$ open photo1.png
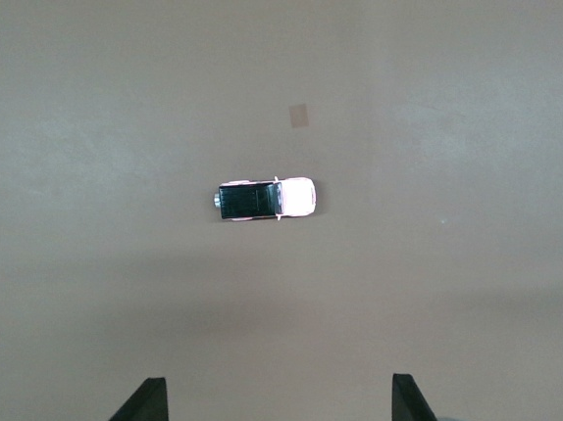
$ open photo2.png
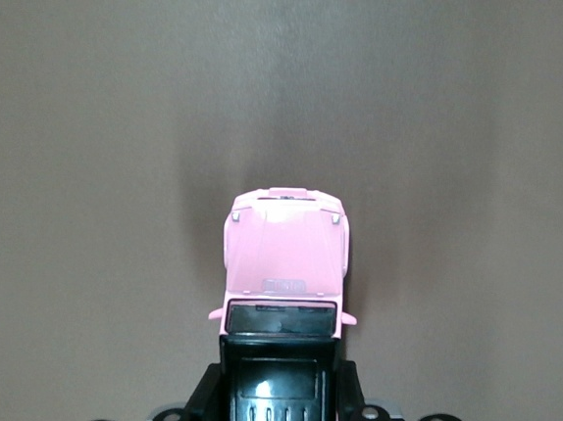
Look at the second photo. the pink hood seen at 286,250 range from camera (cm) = 15
